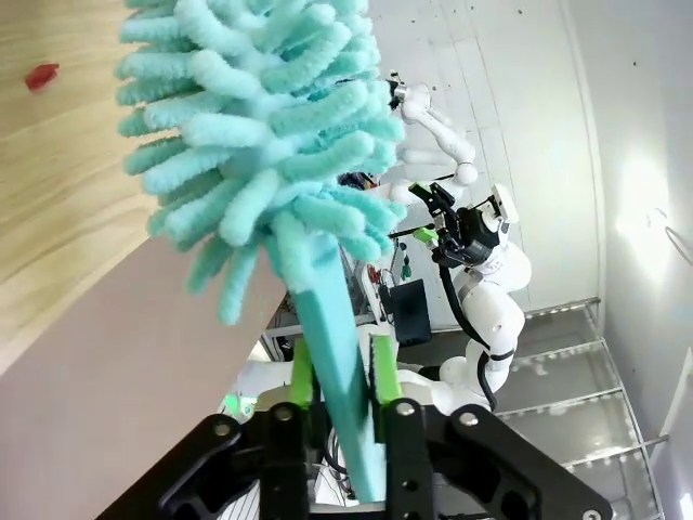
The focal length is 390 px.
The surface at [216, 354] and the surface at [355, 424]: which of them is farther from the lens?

surface at [216, 354]

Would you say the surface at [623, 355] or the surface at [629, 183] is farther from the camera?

surface at [623, 355]

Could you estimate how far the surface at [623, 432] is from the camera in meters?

2.33

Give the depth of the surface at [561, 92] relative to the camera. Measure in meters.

2.68

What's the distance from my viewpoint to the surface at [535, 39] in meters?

2.52

